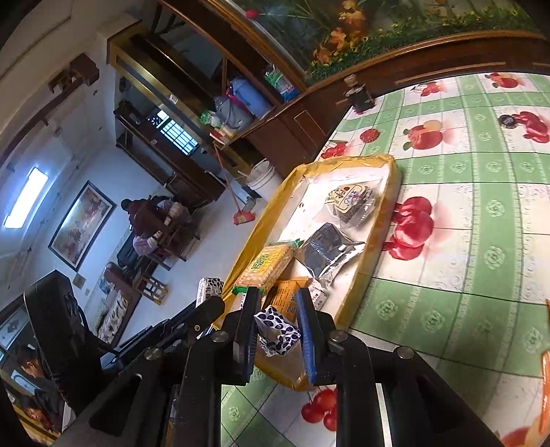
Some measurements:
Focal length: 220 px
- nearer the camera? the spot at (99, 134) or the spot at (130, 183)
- The spot at (99, 134)
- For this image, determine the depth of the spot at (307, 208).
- Around 0.37m
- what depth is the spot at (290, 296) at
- Around 0.25m
